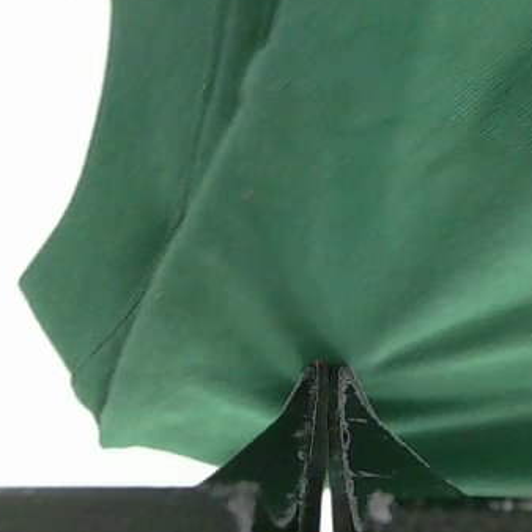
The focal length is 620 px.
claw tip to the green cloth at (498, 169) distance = 0.06 meters
